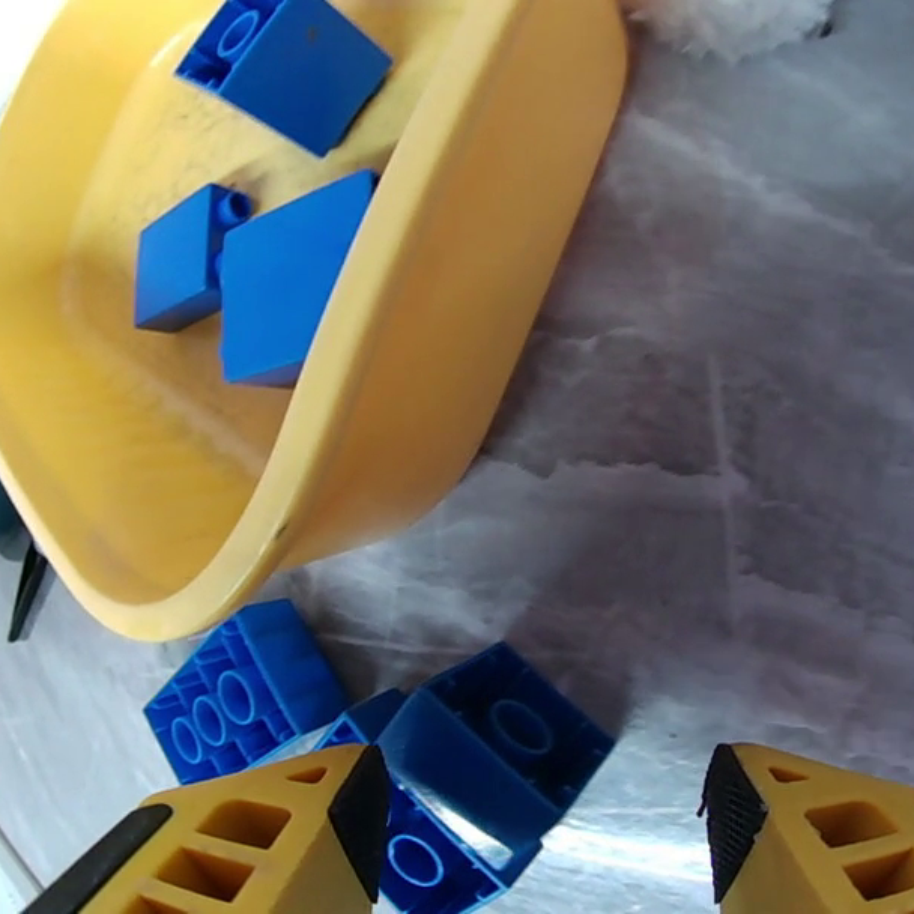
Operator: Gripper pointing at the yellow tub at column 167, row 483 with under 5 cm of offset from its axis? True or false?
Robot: False
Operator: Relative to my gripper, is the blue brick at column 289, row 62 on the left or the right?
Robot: Left
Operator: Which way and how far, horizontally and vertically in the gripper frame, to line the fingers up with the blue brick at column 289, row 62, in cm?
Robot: Left by 5.7 cm; up by 11.2 cm
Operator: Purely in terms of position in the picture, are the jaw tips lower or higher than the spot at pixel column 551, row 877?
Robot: Higher
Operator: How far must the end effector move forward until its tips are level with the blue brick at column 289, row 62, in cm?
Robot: 7.9 cm
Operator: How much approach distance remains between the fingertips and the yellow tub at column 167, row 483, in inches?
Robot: 2.1 in
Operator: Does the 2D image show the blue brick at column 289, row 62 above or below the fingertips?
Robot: Above
